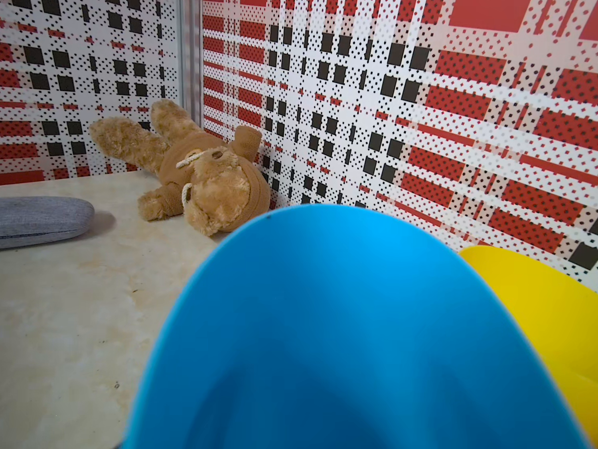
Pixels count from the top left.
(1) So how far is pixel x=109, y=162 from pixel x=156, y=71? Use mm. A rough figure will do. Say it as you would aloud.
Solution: one hundred ninety-six millimetres
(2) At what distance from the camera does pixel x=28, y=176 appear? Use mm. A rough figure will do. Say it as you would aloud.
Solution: five hundred five millimetres
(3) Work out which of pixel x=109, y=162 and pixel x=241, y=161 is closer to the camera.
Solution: pixel x=241, y=161
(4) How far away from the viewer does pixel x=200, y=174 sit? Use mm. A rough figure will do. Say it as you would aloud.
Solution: three hundred ninety-nine millimetres
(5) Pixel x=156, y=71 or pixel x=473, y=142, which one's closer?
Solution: pixel x=473, y=142
